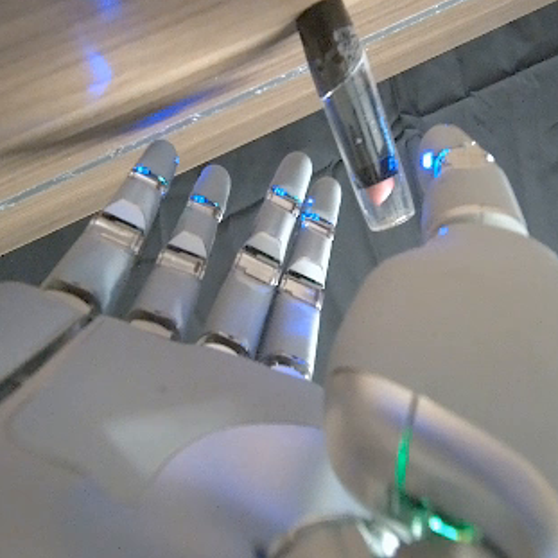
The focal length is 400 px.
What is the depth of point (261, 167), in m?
0.562
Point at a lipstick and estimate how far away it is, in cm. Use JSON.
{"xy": [356, 128], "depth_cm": 14.2}
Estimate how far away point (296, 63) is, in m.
0.208
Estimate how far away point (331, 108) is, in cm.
14.4
